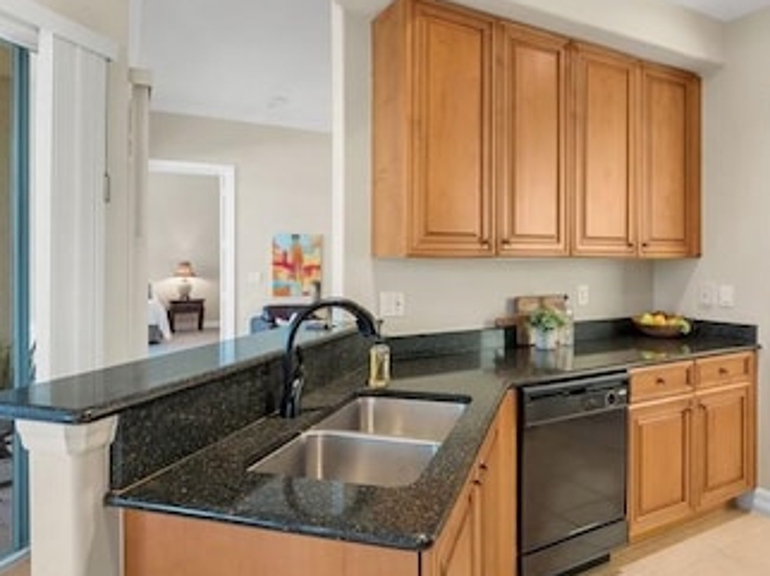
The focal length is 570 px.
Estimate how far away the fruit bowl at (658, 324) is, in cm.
330.5
